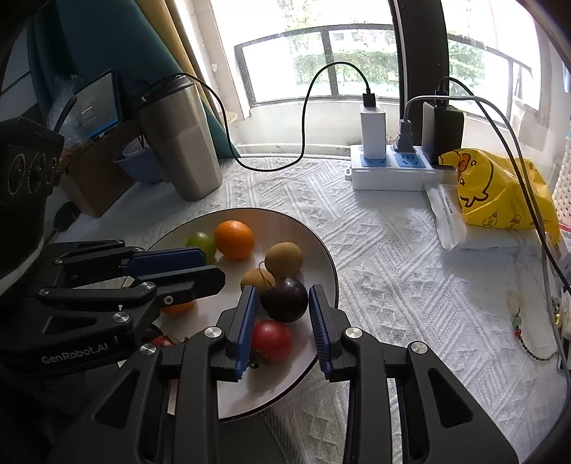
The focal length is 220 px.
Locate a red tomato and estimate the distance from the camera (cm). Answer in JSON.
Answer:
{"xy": [271, 341], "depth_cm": 10.4}

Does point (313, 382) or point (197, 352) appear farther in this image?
point (313, 382)

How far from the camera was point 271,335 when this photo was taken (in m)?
0.11

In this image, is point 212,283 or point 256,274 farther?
point 256,274

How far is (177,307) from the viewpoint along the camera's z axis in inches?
5.50

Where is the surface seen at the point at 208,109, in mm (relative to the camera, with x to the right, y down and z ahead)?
(-115, -192, 290)

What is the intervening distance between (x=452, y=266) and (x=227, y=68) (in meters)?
1.93

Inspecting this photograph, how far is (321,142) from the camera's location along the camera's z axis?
5.483ft

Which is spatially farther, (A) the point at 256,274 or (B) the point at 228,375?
(A) the point at 256,274

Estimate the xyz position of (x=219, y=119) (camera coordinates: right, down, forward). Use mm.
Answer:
(-106, -192, 327)

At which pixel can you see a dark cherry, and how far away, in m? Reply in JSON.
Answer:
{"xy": [284, 300], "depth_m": 0.109}

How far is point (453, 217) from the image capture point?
0.480ft

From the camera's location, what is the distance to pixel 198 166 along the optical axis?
0.26 metres

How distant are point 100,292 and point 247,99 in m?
2.02

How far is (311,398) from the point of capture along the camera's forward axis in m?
0.10

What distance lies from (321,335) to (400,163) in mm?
206

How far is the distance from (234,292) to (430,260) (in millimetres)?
159

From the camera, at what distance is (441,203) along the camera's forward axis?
16.5 centimetres

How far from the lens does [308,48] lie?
121.2 cm

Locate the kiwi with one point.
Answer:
(257, 280)
